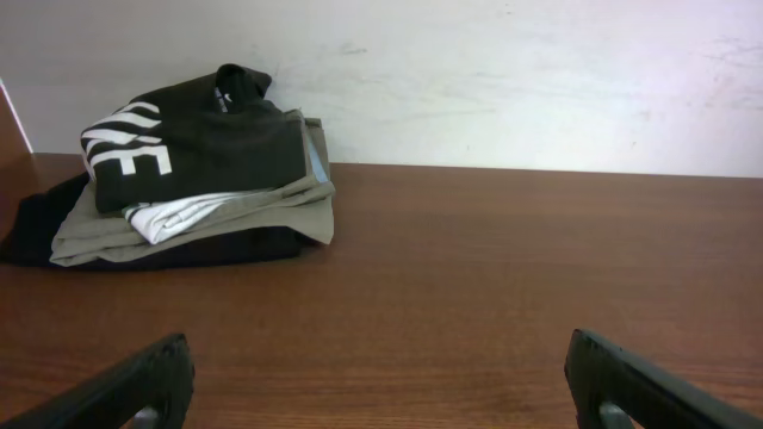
the fabric at (199, 141) sideways correction (centimeters; count right as positive):
-20
the fabric at (199, 141) forward distance from tips along the gripper's pointing direction (centimeters):
34
